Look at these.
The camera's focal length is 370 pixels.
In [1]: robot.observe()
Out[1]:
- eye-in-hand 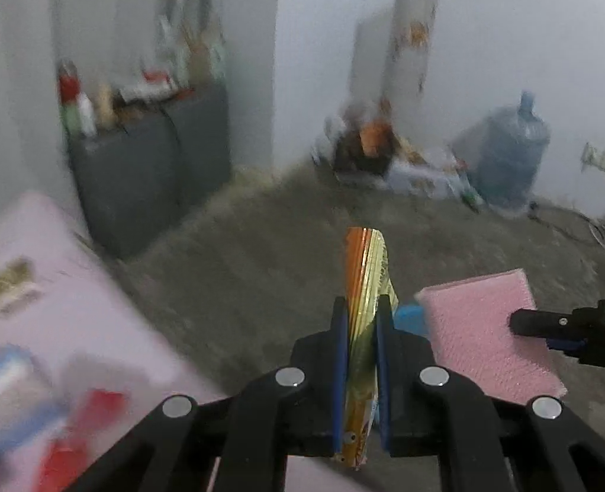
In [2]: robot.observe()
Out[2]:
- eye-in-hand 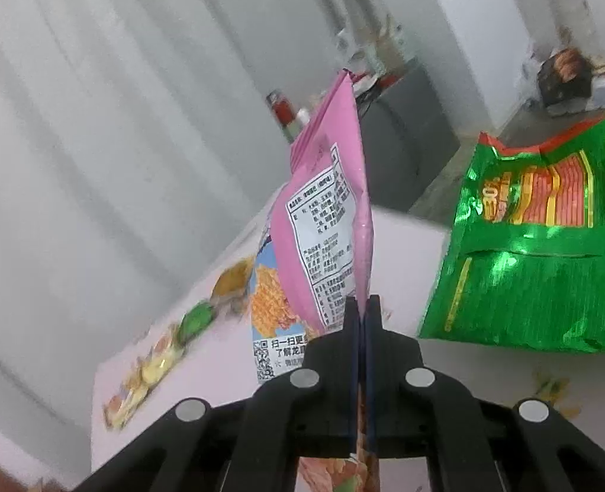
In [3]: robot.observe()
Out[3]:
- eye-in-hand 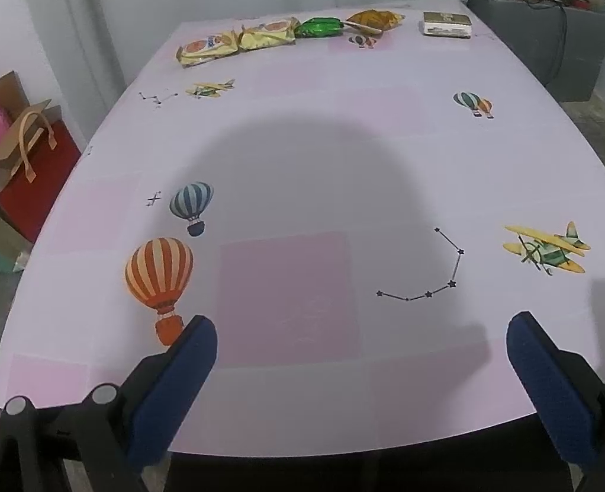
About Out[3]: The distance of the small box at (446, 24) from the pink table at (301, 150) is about 32.7 cm.
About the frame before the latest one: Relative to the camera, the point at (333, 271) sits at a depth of 13.3 cm.
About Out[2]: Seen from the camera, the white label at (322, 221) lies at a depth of 14.1 cm.
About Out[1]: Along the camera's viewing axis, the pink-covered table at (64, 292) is 34.1 cm out.
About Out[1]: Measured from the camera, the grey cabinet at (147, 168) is 97.1 cm away.
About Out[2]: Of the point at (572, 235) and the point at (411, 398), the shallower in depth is the point at (411, 398).
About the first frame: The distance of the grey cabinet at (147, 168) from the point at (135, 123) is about 13.8 cm.
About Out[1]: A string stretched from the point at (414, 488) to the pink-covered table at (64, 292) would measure 66.4 cm.
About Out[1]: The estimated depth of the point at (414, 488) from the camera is 57.0 cm.
